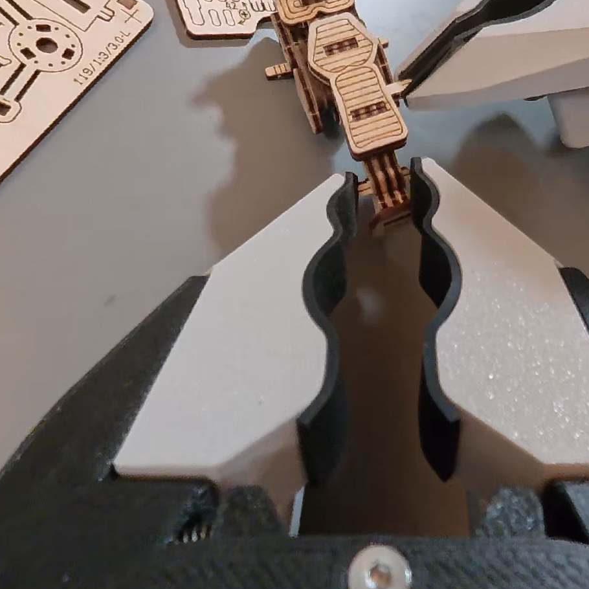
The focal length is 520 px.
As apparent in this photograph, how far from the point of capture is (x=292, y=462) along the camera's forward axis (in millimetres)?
74

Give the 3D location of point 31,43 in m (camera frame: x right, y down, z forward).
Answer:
(-0.067, -0.068, 0.144)

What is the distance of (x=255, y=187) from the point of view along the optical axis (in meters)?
0.158

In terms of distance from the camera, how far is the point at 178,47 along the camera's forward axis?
159 millimetres

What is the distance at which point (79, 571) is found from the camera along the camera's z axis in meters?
0.064

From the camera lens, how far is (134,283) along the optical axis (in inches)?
5.61

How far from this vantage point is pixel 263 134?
0.533 ft

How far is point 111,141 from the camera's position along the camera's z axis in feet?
0.486

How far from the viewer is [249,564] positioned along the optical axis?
57 mm

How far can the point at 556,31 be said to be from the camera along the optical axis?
114 millimetres
